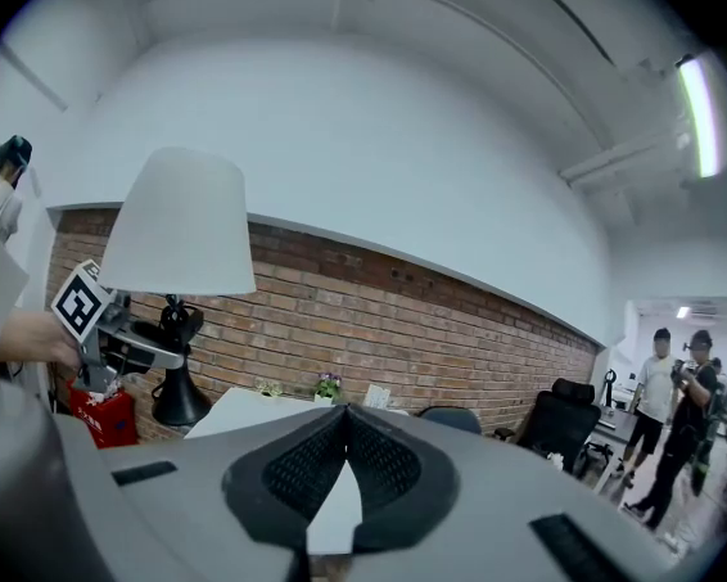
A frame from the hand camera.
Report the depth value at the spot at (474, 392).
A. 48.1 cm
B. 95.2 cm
B
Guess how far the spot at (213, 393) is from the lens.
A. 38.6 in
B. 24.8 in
B
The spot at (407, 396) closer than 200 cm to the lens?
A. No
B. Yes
B
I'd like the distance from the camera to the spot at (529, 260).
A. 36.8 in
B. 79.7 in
A
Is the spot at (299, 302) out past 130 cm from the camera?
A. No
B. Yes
A
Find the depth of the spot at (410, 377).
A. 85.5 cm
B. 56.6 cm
A
